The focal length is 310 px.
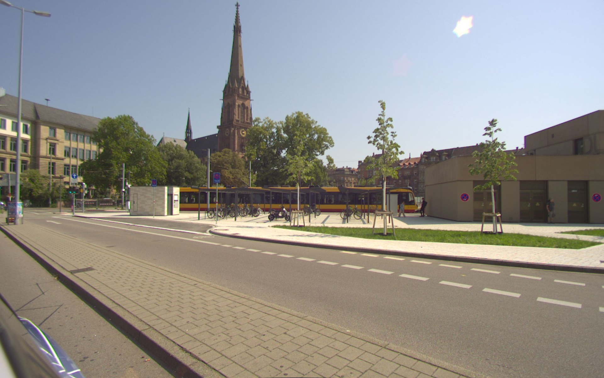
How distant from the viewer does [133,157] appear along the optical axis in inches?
2787

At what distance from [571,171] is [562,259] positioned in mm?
18141

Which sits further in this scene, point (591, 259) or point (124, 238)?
point (124, 238)

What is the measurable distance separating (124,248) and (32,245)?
291 centimetres

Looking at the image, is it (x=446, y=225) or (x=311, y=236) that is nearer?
(x=311, y=236)

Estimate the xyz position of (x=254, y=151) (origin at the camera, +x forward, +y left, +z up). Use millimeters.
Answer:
(69413, 9414, 7873)

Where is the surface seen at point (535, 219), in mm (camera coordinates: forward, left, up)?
(21674, -16430, -2119)

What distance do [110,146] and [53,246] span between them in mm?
69622

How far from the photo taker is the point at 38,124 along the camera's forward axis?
7237 cm

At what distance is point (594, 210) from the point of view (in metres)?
20.9

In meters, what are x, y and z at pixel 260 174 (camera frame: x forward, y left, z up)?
(71.55, 8.31, 3.10)

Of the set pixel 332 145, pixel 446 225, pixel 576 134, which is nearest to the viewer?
pixel 446 225

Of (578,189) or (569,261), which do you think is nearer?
(569,261)

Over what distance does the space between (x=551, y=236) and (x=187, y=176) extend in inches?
3024

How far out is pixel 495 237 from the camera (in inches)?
558

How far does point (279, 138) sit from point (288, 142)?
6671 millimetres

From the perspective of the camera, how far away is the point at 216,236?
14.0m

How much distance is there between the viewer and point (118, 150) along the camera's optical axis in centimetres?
6916

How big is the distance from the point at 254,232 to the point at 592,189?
22.6 metres

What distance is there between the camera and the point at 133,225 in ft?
71.7

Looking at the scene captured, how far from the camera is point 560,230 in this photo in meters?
17.6

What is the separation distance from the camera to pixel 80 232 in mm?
15845

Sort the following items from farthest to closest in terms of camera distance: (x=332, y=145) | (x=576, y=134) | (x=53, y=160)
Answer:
(x=53, y=160) > (x=332, y=145) > (x=576, y=134)
